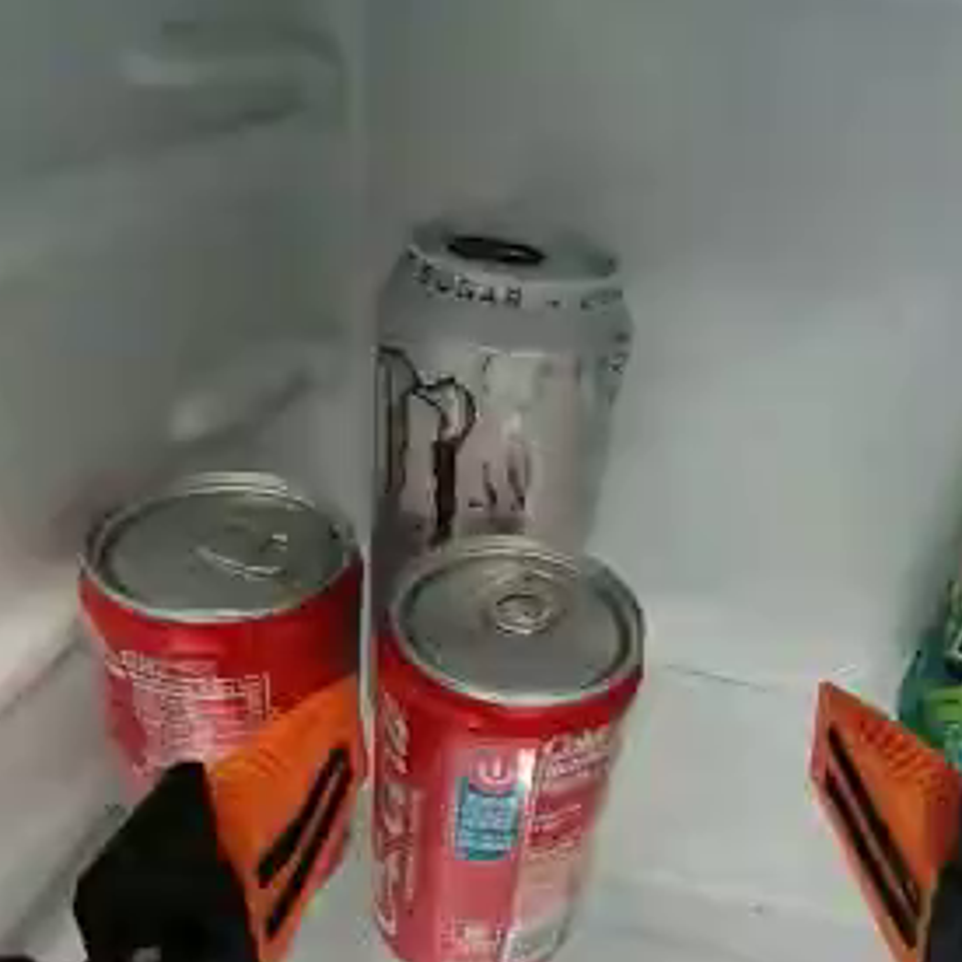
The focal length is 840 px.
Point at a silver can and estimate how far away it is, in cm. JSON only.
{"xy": [491, 432], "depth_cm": 20.4}
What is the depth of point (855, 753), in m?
0.166
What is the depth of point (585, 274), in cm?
20.1
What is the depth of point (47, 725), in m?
0.189
